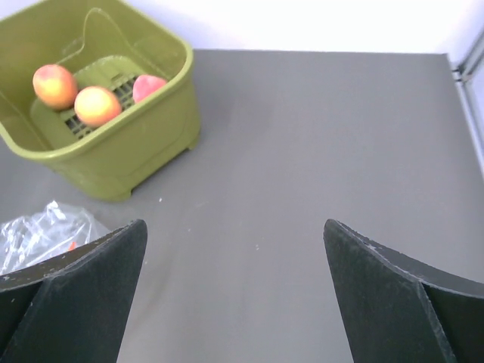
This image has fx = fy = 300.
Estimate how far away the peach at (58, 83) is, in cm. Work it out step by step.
Physical size ≈ 7.6 cm
Endpoints: (41, 100), (70, 72)
Size in the image = √((70 − 41)² + (100 − 72)²) = 40 px
Distance from the camera = focal length × physical size / size in the image = 300 × 7.6 / 40 = 57.0 cm
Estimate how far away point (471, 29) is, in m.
0.571
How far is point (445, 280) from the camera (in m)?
0.075
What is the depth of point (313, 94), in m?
0.587
